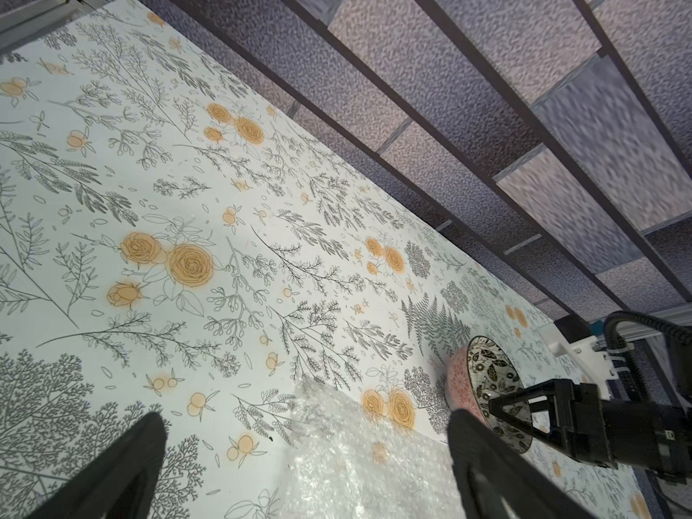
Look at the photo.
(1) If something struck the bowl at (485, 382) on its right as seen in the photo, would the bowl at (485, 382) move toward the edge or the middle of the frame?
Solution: The middle.
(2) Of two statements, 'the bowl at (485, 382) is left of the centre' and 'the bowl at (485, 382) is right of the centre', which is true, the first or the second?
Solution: The second.
